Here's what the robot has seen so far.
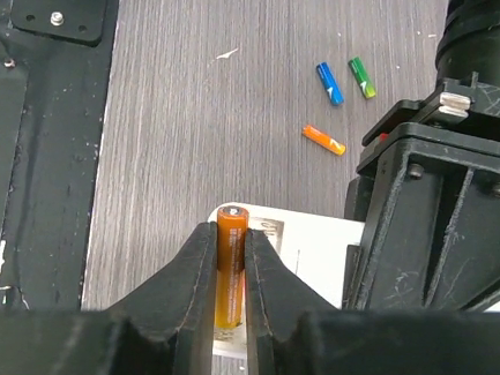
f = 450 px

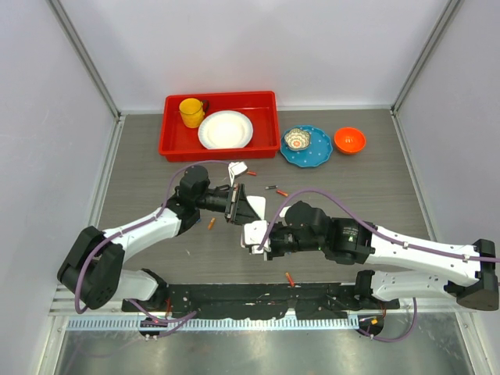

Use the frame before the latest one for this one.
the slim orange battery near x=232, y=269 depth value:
14.0 centimeters
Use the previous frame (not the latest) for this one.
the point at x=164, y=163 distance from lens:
37.2 centimeters
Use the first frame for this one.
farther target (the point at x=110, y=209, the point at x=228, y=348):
The point at x=110, y=209
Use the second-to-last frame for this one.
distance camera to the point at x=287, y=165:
40.9 centimeters
